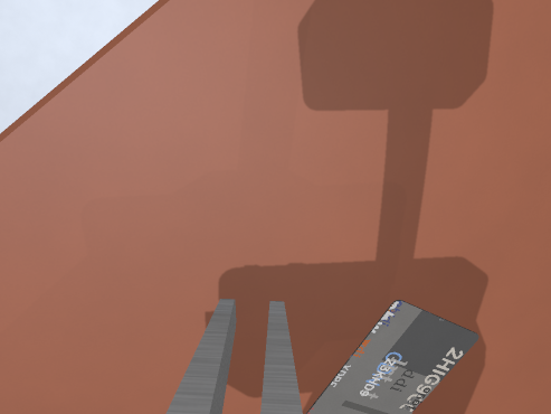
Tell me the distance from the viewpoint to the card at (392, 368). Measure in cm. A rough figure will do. about 18 centimeters
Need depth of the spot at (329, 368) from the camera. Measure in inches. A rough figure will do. about 7 inches
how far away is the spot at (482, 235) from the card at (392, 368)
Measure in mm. about 76 millimeters
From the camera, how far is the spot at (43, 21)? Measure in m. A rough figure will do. about 0.83 meters
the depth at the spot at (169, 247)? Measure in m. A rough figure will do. about 0.14 meters
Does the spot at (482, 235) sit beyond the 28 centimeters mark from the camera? no
